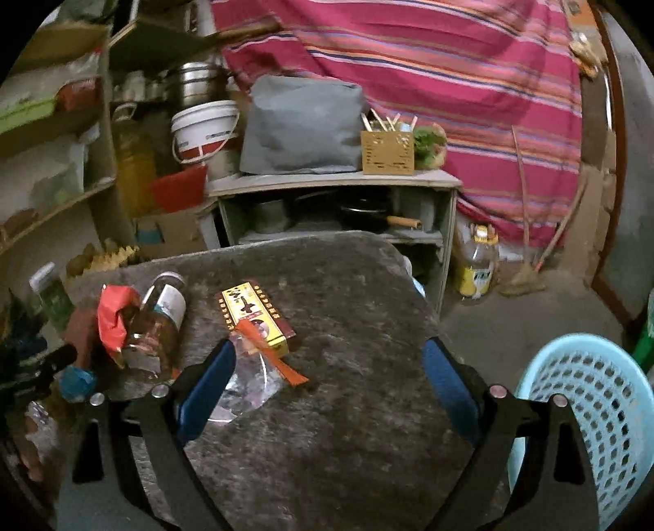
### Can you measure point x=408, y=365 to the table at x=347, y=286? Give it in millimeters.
Around 134 mm

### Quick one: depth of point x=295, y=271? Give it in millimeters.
Around 353 mm

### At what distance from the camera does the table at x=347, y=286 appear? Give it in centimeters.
Around 31.0 cm

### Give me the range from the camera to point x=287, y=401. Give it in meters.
Around 0.183 m

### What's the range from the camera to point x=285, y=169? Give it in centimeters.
Around 81.2 cm

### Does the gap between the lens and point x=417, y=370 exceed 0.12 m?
Yes

